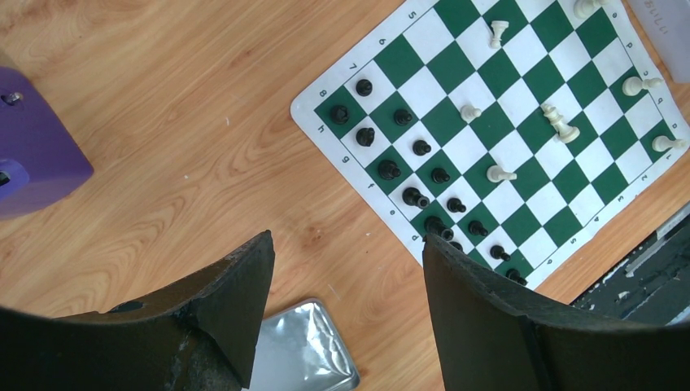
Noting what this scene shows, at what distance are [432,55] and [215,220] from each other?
26.3cm

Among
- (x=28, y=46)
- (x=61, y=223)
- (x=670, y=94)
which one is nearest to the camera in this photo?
(x=28, y=46)

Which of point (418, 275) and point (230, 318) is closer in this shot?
point (230, 318)

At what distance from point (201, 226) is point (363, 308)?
18.7 centimetres

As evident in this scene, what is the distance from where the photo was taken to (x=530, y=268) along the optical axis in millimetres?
403

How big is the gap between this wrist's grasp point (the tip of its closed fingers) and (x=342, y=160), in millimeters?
204

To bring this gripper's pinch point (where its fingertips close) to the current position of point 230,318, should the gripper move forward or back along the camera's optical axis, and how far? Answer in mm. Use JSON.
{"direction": "back", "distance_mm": 56}

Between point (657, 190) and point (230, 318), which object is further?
point (657, 190)

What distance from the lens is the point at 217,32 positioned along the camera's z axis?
308 mm

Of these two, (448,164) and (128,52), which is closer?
(128,52)

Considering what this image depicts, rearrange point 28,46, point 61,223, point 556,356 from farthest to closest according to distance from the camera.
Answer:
1. point 61,223
2. point 28,46
3. point 556,356

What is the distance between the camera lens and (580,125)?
381 mm

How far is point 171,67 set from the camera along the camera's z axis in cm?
30.7

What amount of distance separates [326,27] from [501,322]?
1.027ft

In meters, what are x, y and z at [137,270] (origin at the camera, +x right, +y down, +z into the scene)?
(-0.205, 0.069, 0.334)

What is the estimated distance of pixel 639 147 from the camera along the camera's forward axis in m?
0.398

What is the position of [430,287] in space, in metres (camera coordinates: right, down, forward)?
(0.030, 0.034, 0.136)

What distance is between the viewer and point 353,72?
1.088 feet

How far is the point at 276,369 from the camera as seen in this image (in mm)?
373

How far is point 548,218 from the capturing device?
0.395 meters

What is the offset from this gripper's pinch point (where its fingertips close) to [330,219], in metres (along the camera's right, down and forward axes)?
(-0.019, 0.003, 0.206)

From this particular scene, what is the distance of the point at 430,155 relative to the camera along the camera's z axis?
1.176 feet

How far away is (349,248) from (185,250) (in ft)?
0.524

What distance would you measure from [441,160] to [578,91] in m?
0.169

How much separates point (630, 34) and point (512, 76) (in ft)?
0.466

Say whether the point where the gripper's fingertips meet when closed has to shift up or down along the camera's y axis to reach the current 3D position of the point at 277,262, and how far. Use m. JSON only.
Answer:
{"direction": "down", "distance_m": 0.047}

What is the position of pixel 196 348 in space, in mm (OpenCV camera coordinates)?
(-32, 31, 73)
